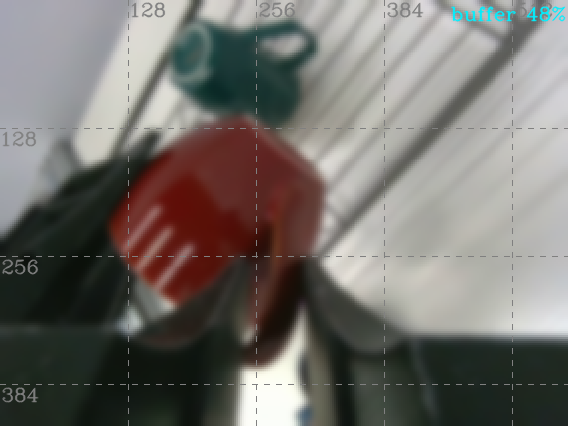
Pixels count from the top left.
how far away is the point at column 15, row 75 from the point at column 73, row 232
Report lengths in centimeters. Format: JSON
{"estimate_cm": 61.8}
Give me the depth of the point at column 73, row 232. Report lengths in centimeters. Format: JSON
{"estimate_cm": 15.8}
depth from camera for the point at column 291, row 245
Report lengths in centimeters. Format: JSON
{"estimate_cm": 13.8}
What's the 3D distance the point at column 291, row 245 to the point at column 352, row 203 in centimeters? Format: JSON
{"estimate_cm": 21.1}
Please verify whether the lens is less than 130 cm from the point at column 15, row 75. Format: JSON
{"estimate": true}
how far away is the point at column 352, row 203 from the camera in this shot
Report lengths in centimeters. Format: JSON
{"estimate_cm": 33.8}
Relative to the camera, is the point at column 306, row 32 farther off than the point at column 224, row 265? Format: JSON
{"estimate": true}
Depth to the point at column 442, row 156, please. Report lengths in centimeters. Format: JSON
{"estimate_cm": 29.9}
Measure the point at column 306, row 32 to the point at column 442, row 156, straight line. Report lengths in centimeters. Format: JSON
{"estimate_cm": 16.3}
